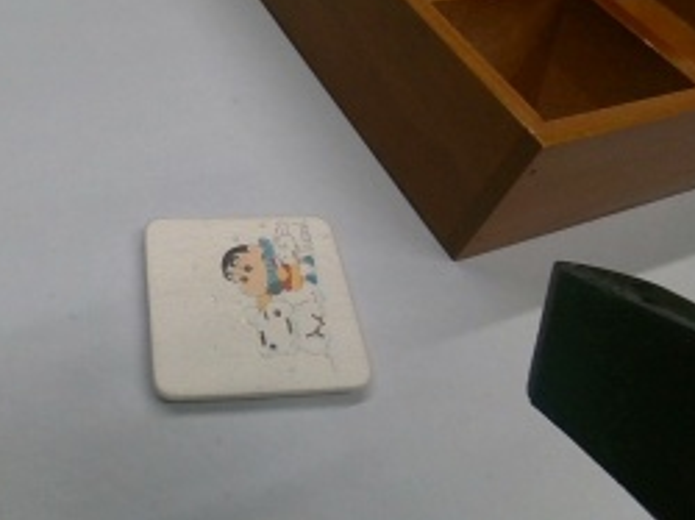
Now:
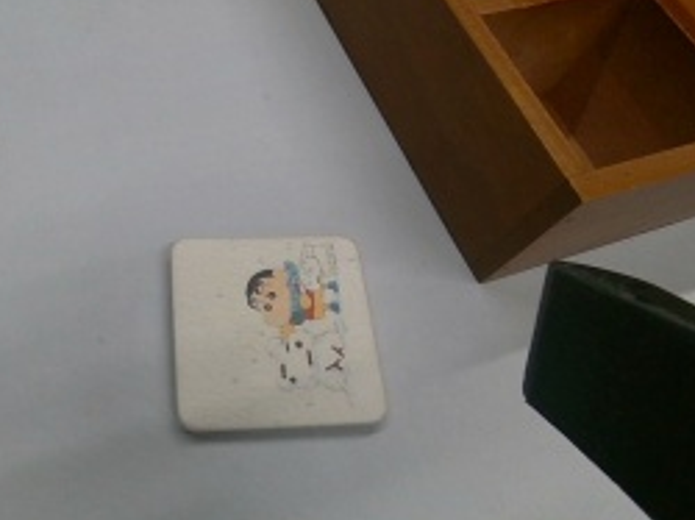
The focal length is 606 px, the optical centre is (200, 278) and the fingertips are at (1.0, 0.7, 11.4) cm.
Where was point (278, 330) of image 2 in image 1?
[256, 300]
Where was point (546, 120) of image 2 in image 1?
[500, 82]
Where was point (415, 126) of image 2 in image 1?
[378, 117]
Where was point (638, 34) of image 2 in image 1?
[574, 30]
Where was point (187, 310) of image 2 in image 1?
[162, 282]
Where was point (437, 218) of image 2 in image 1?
[407, 204]
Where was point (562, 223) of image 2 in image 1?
[526, 178]
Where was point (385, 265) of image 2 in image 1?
[360, 246]
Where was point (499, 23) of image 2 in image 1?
[448, 11]
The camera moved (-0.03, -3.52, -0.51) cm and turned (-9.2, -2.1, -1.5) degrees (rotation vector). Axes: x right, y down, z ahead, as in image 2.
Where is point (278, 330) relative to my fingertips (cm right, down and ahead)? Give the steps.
Same point in image 1: (256, 300)
Lens distortion: small
With the camera's turn undone = (256, 300) rotated by (9.2, 2.1, 1.5) degrees = (280, 204)
Disparity in y = 204 - 330 = -126 px
Pixels from centre = 204 - 278 = -74 px
Depth = (focal length * move down - pixels from centre * move ahead) / disparity = (606 * (-3.52) - (-74) * (-0.51)) / (-126) = (-2133.12 - 37.74) / (-126) = -2170.86 / (-126) = 17.2 cm
Right of the camera = (x - centre x) * depth / focal length = (278 - 200) * 17.2 / 606 = 2.2 cm
Down from the camera = (y - centre y) * depth / focal length = (330 - 278) * 17.2 / 606 = 1.5 cm
Offset = (right, down, depth) - fingertips = (2.2, 1.5, 17.2) - (1.0, 0.7, 11.4) = (1.2, 0.8, 5.8) cm
Would closing now pinch that exact spot? no
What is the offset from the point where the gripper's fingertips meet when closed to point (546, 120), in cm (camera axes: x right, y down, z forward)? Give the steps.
Same point in image 1: (500, 82)
Lens distortion: small
With the camera's turn undone = (500, 82) rotated by (9.2, 2.1, 1.5) degrees = (557, -29)
Disparity in y = -29 - 120 = -149 px
Pixels from centre = -29 - 278 = -307 px
Depth = (focal length * move down - pixels from centre * move ahead) / disparity = (606 * (-3.52) - (-307) * (-0.51)) / (-149) = (-2133.12 - 156.57) / (-149) = -2289.69 / (-149) = 15.4 cm
Right of the camera = (x - centre x) * depth / focal length = (546 - 200) * 15.4 / 606 = 8.8 cm
Down from the camera = (y - centre y) * depth / focal length = (120 - 278) * 15.4 / 606 = -4.0 cm
Offset = (right, down, depth) - fingertips = (8.8, -4.0, 15.4) - (1.0, 0.7, 11.4) = (7.8, -4.7, 4.0) cm
Would closing now pinch that exact spot? no
